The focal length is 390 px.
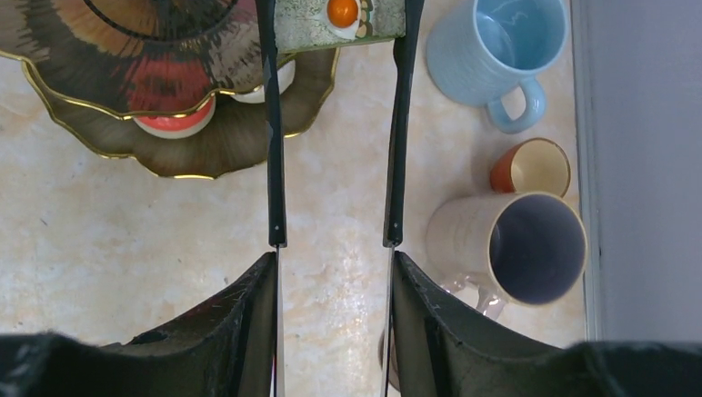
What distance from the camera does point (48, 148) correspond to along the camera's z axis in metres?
0.326

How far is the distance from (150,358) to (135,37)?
0.771ft

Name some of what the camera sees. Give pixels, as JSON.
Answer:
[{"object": "light-blue cup", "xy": [498, 47]}]

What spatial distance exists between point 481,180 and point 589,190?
0.138 m

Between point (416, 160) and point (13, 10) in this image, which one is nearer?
point (13, 10)

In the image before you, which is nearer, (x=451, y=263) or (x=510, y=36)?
(x=451, y=263)

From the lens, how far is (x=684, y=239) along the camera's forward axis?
379 mm

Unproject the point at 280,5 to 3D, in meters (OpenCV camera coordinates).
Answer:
(-0.027, -0.073, 0.150)

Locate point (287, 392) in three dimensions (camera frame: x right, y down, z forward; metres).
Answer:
(-0.059, 0.179, 0.358)

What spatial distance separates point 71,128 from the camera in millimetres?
296

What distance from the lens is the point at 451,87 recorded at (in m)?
0.386

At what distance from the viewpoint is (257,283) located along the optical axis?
0.347ft

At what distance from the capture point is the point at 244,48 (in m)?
0.234

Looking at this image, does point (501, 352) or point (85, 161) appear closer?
point (501, 352)

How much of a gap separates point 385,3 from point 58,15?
182mm

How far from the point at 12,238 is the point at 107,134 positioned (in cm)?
12.1

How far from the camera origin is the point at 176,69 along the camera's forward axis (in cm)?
22.5

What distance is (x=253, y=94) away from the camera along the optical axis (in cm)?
33.2
